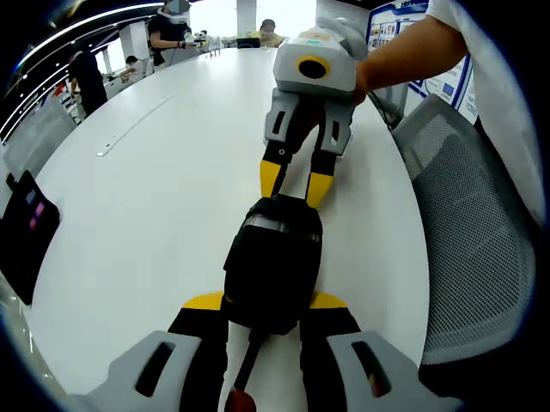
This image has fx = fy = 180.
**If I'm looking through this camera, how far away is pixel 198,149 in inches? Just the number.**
10.1

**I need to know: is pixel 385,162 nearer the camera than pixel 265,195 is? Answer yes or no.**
No.

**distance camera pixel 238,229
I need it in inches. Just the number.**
7.4

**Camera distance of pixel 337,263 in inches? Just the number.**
6.7

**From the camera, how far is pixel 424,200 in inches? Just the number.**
9.6

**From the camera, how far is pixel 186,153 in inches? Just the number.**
9.9

